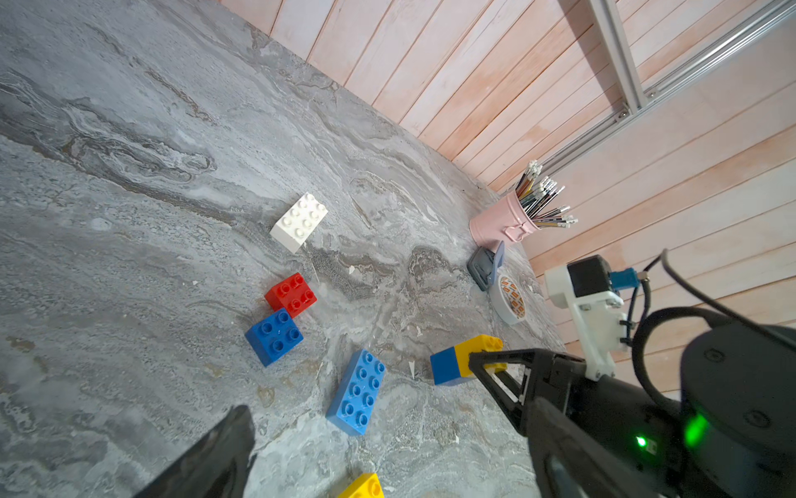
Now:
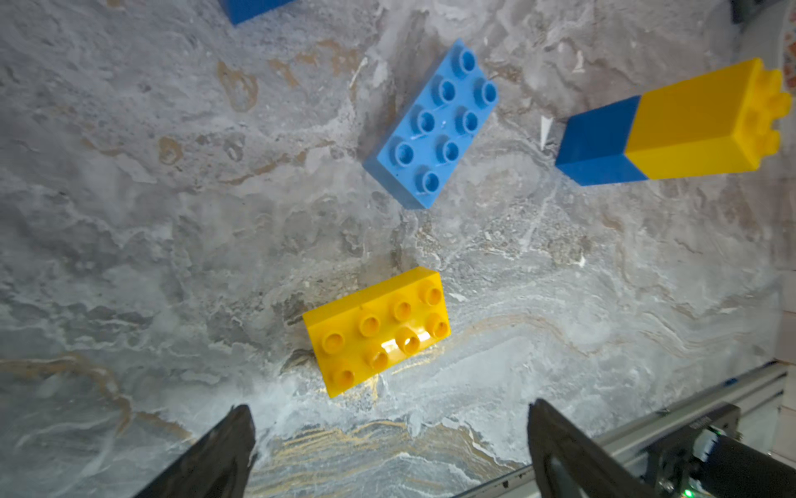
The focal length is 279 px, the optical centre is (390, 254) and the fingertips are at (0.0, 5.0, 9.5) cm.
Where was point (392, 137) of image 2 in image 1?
[342, 401]
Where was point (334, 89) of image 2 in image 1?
[309, 381]
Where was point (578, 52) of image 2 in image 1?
[416, 327]
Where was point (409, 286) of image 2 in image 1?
[361, 487]
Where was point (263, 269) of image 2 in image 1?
out of view
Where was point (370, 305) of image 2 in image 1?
out of view
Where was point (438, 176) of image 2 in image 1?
[366, 415]
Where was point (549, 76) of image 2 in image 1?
[407, 342]
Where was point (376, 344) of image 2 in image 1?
out of view
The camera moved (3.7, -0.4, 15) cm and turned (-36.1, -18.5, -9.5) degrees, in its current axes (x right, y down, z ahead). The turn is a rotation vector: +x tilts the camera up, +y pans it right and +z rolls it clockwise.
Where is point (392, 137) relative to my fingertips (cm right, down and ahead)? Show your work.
In image 1: (342, 401)
Lens distortion: small, but non-square pixels can throw off triangulation
Estimated depth ~ 11.4 cm
Right of the camera ~ 0.1 cm
Down from the camera ~ -4.5 cm
From the fingertips = (right, down, depth) - fingertips = (0.1, -4.5, 11.4) - (0.0, 5.0, 9.5) = (0.1, -9.5, 1.9) cm
Between the fingers? no
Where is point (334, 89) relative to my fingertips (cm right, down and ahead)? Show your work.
In image 1: (309, 381)
Lens distortion: small, but non-square pixels can throw off triangulation
Estimated depth ~ 12.0 cm
Right of the camera ~ -2.4 cm
Down from the camera ~ -6.7 cm
From the fingertips = (right, down, depth) - fingertips = (-2.4, -6.7, 12.0) - (0.0, 5.0, 9.5) = (-2.4, -11.7, 2.5) cm
Between the fingers? no
